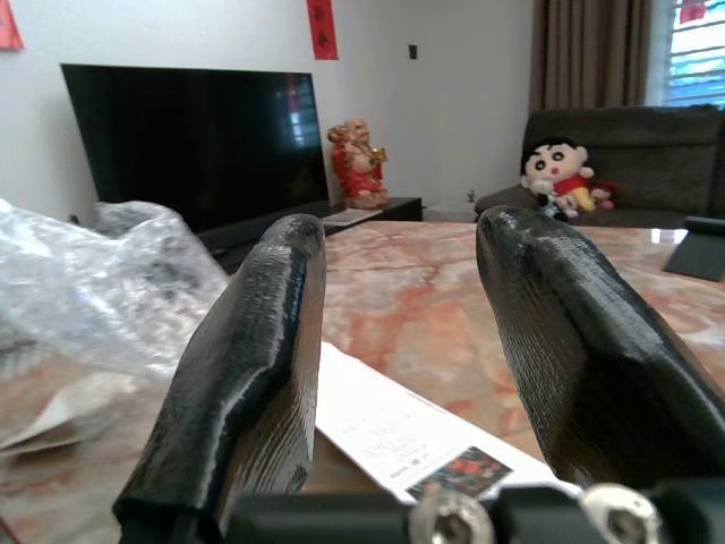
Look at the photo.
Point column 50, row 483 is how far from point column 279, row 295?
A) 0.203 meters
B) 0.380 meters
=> B
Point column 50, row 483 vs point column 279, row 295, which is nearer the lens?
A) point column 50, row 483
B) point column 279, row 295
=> B
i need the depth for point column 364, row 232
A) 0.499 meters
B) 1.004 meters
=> B
